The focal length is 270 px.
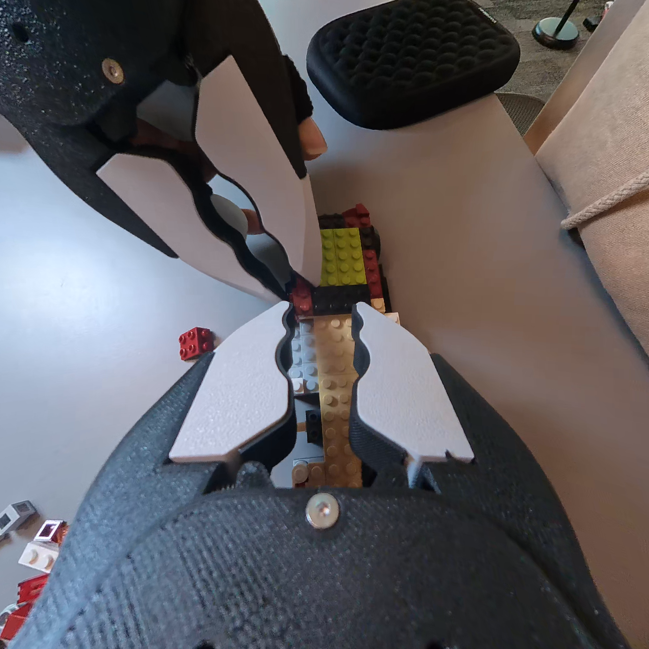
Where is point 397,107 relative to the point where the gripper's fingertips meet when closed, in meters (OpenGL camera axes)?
(0.059, 0.164, -0.073)

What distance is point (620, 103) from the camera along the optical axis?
0.153 m

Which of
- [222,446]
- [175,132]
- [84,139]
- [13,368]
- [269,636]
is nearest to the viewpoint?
[269,636]

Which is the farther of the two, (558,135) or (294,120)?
(558,135)

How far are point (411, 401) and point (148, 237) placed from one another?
125 millimetres

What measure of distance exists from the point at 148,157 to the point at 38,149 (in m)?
0.037

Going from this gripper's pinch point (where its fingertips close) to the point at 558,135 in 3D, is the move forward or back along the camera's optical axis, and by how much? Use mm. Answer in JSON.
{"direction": "forward", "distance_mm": 52}

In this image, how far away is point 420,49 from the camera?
23.5 centimetres

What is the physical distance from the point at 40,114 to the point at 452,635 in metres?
0.164

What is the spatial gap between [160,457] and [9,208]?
254mm

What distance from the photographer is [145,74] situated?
3.42 inches

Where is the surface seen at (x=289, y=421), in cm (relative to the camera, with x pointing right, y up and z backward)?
(-0.9, -2.5, -7.2)

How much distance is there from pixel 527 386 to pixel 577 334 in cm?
5.2

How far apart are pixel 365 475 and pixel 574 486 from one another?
116mm

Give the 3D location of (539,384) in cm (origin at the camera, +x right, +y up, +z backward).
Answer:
(12.9, -3.6, -16.3)

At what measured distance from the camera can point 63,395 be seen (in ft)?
0.505

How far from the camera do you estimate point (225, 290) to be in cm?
17.8

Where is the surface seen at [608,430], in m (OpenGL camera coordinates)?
(0.162, -0.060, -0.156)

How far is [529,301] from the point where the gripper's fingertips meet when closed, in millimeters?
142

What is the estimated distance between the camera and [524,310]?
17.8 cm

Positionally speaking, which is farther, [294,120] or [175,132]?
[175,132]

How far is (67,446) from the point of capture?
0.146 metres

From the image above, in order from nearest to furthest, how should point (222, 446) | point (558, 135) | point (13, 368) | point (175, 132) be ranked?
point (222, 446)
point (175, 132)
point (13, 368)
point (558, 135)

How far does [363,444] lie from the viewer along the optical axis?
72 millimetres

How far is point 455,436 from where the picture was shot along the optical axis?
0.067 meters

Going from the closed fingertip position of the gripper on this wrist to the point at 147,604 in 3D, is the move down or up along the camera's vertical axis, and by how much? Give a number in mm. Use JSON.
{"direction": "down", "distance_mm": 49}

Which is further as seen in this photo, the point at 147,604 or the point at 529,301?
the point at 529,301
